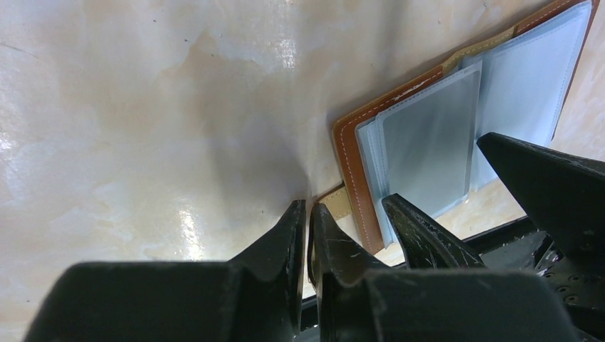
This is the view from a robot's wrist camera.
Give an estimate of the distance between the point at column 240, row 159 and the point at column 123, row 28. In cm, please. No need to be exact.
around 6 cm
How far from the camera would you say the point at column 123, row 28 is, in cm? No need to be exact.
around 9 cm
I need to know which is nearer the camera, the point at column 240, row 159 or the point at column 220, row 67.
the point at column 220, row 67
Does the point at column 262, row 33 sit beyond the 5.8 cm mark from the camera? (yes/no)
yes
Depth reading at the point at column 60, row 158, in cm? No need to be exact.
around 10 cm
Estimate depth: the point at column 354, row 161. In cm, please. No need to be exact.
around 14 cm
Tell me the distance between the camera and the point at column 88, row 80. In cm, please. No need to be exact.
around 9 cm
